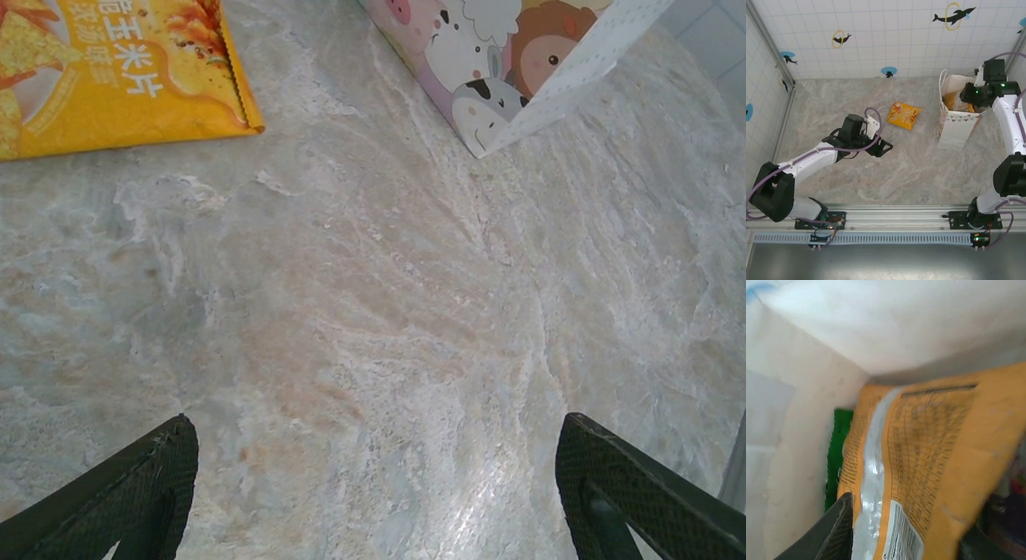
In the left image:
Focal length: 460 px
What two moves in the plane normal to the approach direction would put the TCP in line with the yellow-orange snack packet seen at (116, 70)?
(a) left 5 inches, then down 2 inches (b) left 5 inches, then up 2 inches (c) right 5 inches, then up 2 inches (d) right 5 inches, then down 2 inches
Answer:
b
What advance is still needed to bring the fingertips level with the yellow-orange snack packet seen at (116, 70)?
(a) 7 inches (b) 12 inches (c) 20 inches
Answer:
a
